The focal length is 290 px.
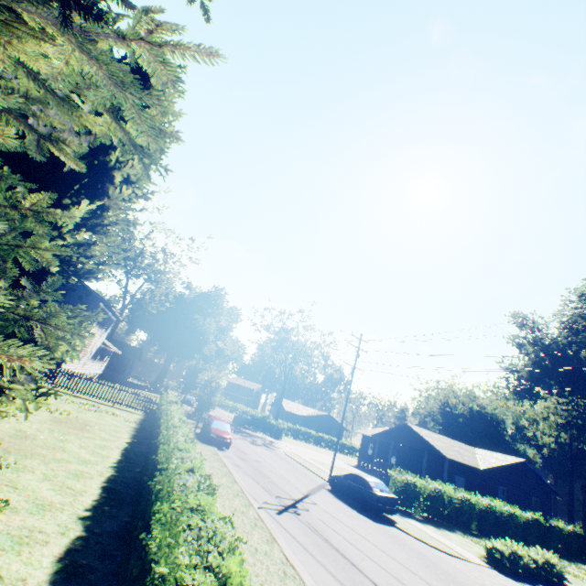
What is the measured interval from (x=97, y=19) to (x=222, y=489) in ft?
46.2

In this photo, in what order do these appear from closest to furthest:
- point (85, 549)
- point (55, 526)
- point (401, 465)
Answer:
1. point (85, 549)
2. point (55, 526)
3. point (401, 465)

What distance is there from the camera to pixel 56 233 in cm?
1016

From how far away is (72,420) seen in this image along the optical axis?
15.3 meters

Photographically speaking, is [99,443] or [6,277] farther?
[99,443]

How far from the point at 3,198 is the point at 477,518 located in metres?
32.3

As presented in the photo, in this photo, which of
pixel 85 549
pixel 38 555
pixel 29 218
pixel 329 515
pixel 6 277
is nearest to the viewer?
pixel 6 277

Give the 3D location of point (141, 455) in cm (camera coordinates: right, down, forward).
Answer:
(-685, 735, 1325)

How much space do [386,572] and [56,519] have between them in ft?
31.7

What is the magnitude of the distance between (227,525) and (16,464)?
8195 mm

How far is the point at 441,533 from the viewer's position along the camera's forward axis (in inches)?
696

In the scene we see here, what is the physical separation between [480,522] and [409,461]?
577 inches

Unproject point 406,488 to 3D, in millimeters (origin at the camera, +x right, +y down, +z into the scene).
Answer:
(8122, 13928, 20875)

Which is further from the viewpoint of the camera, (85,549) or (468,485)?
(468,485)

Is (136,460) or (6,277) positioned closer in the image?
(6,277)

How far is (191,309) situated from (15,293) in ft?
224

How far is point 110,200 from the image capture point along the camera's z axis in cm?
1187

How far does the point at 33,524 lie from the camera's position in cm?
609

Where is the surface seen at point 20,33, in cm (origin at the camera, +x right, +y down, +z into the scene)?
(-300, -286, 322)

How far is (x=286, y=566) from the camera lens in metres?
7.55

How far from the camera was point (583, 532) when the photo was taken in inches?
1032

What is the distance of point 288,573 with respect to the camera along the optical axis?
7250mm

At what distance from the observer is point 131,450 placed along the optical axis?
535 inches
